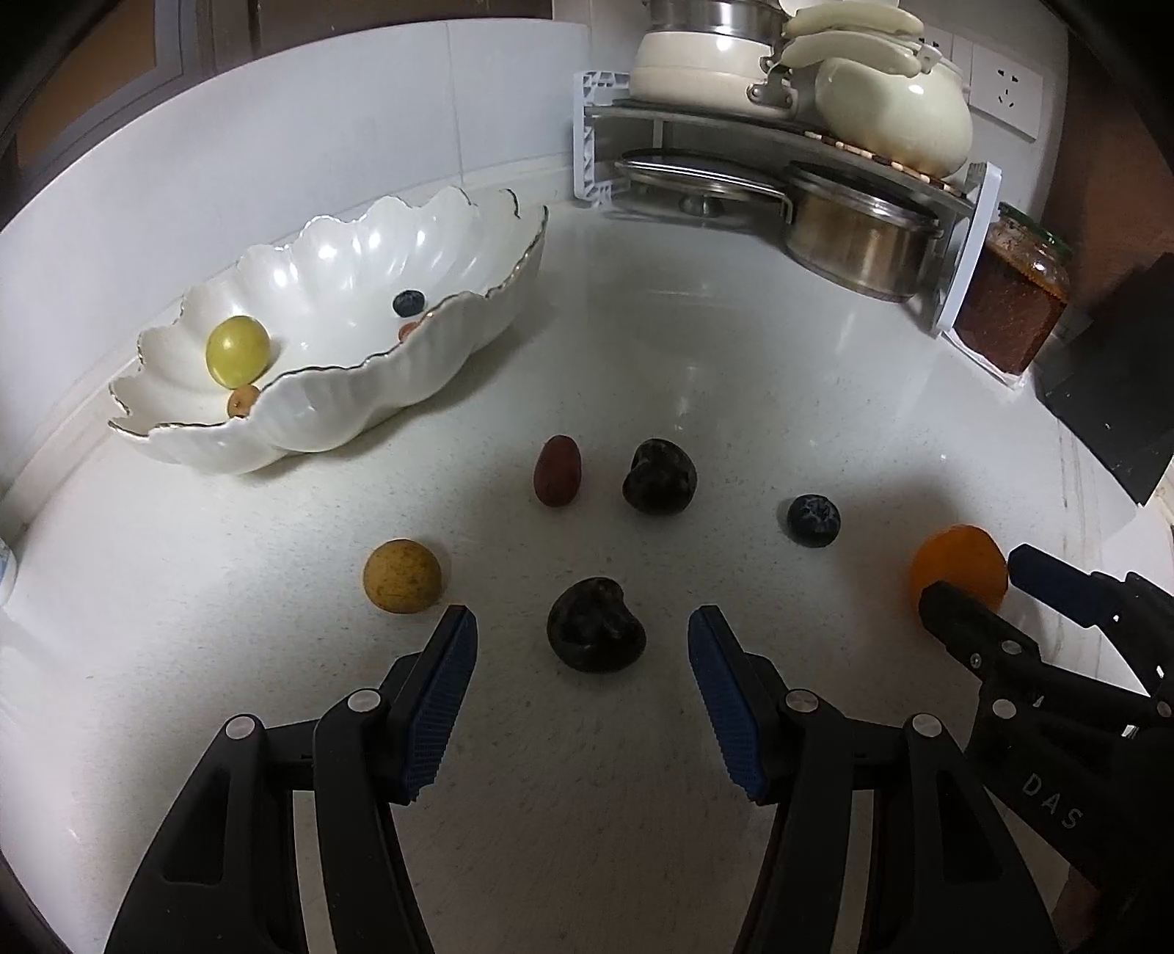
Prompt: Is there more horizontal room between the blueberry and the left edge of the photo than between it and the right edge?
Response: Yes

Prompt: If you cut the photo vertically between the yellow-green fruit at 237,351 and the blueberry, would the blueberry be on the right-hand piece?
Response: Yes

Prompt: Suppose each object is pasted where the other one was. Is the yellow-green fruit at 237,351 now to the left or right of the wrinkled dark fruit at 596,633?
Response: Right

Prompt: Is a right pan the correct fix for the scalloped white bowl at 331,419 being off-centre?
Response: No

